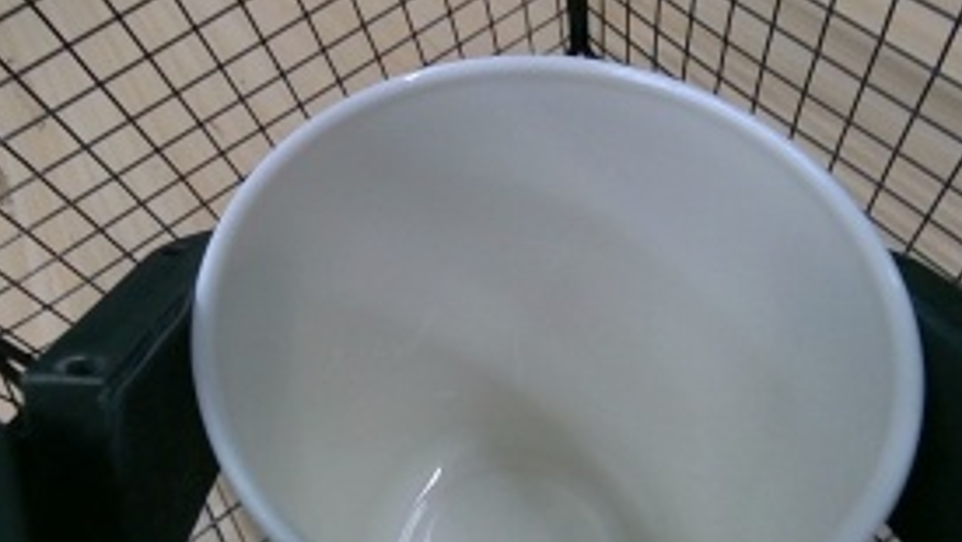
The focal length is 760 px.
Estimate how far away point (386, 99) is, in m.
0.085
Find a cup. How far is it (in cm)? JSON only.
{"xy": [557, 358], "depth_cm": 10.9}
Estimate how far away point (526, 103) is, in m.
0.087
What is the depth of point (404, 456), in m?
0.111
